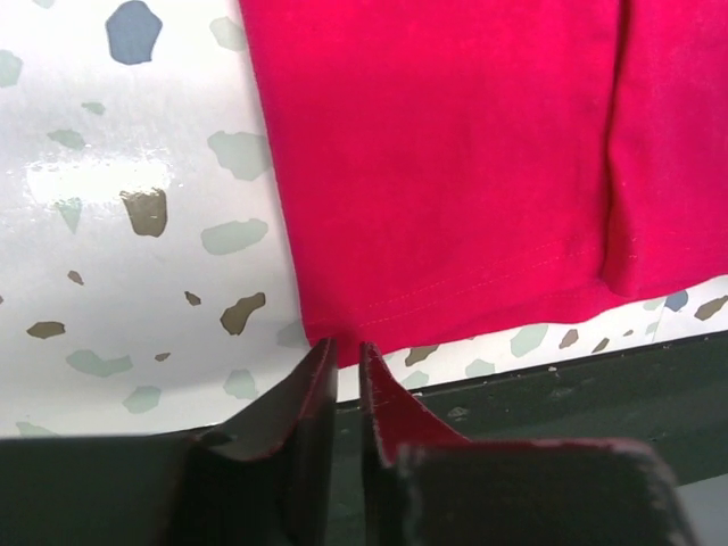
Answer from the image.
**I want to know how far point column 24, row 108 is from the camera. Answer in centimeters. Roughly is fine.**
Roughly 11 cm.

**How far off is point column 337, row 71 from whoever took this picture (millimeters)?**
Roughly 126 mm.

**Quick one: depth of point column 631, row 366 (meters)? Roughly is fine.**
Roughly 0.22 m.

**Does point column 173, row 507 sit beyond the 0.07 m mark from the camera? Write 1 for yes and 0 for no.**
0

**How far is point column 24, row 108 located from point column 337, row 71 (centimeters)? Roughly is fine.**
Roughly 8 cm.

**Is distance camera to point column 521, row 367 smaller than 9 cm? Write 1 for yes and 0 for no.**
0

